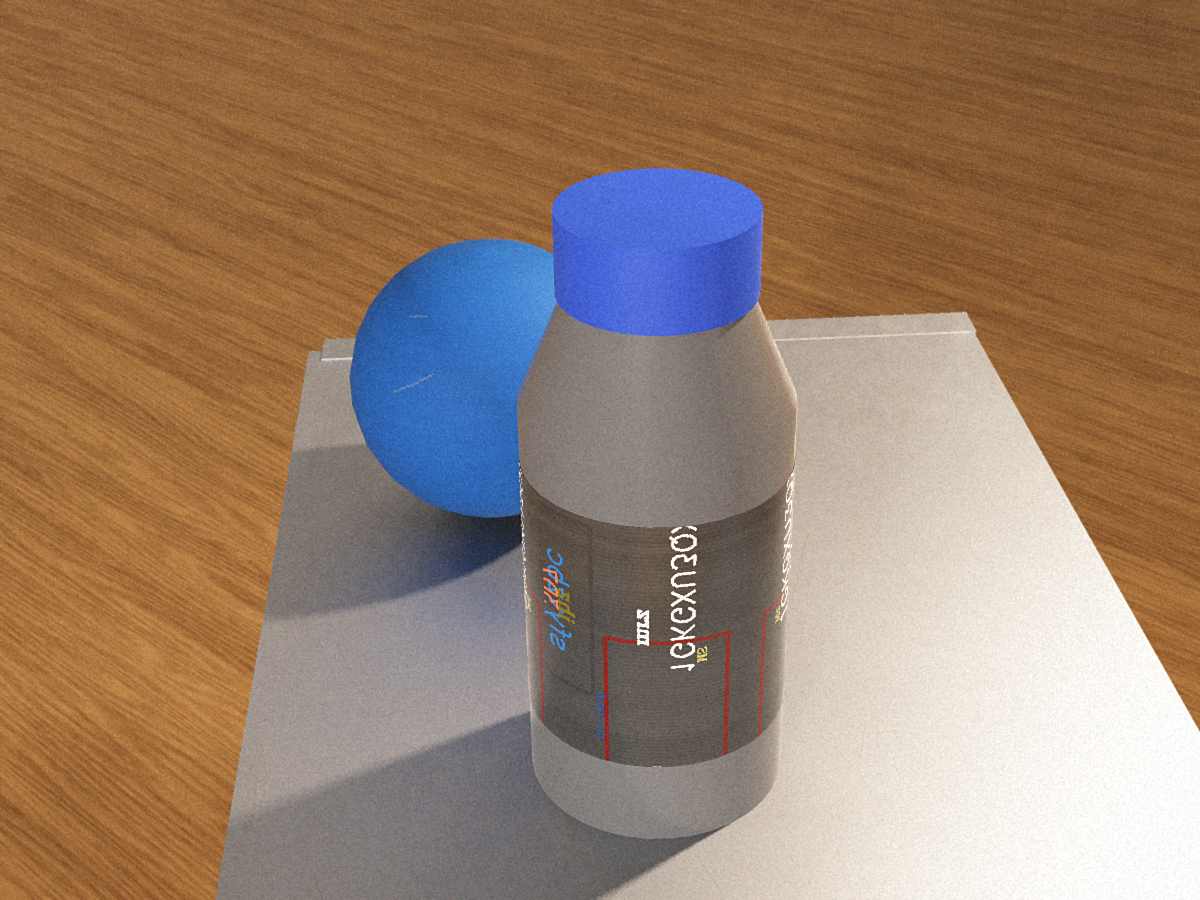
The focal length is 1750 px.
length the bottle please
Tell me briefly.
Approximately 106 mm.
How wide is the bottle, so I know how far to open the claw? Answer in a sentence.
It's about 41 mm across.
